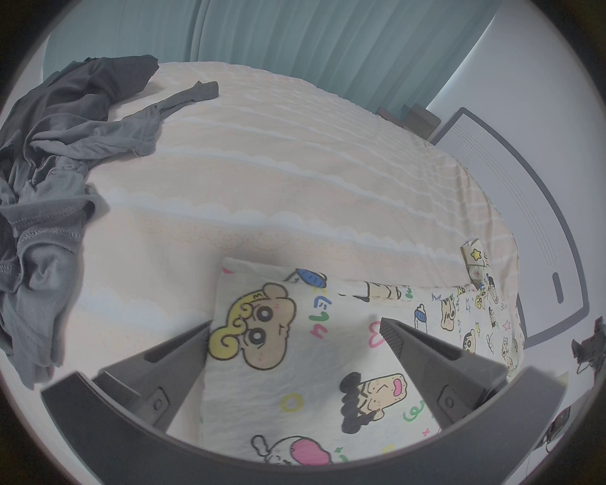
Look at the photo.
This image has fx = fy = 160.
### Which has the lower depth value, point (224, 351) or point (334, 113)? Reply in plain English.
Of point (224, 351) and point (334, 113), the shallower in depth is point (224, 351).

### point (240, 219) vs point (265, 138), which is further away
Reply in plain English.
Of the pair point (240, 219) and point (265, 138), the one farther out is point (265, 138).

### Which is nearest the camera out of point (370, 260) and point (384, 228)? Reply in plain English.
In the comparison between point (370, 260) and point (384, 228), the closer to the camera is point (370, 260).

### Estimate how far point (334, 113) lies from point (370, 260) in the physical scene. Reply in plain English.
Going straight from point (370, 260) to point (334, 113) covers 0.458m.

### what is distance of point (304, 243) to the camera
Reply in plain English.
In camera coordinates, point (304, 243) has a depth of 0.123m.

